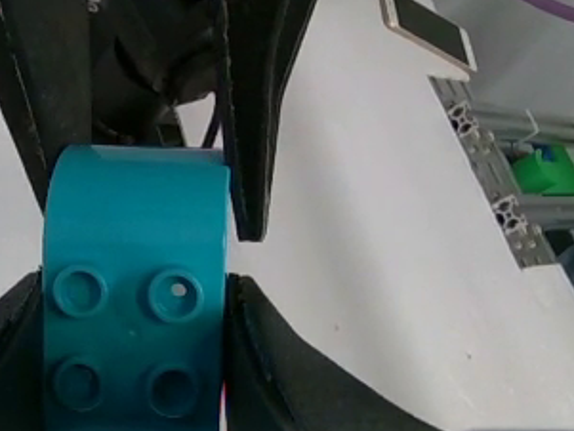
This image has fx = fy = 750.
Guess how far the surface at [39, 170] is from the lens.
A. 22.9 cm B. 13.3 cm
B.
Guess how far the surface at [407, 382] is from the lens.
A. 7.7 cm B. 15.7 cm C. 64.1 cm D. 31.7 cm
C.
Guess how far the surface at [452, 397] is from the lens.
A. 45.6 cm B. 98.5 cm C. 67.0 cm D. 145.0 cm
C.
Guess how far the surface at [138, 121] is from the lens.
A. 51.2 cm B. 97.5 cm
A.
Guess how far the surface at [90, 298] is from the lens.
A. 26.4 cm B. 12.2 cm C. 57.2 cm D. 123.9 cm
B.
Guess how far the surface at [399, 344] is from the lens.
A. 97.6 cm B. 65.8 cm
B.
